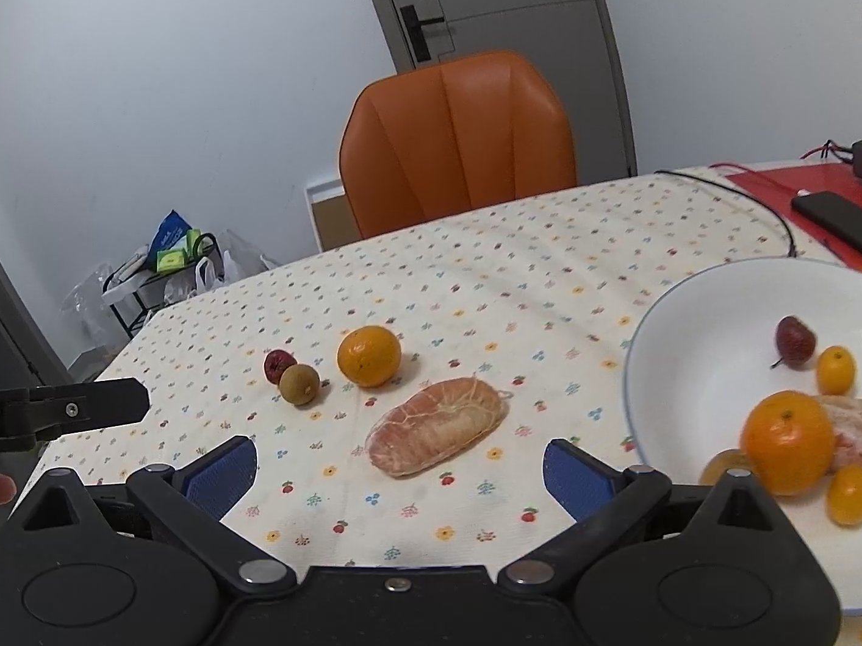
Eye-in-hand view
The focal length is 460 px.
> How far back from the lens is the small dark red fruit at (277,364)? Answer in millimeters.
About 315 millimeters.
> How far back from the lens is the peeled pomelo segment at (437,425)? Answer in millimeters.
About 225 millimeters.
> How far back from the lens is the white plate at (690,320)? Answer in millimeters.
About 202 millimeters.
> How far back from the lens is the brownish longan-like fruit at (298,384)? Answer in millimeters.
About 288 millimeters.
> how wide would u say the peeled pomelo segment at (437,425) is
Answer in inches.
It's about 1.5 inches across.
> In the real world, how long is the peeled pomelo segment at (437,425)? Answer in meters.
0.074 meters.
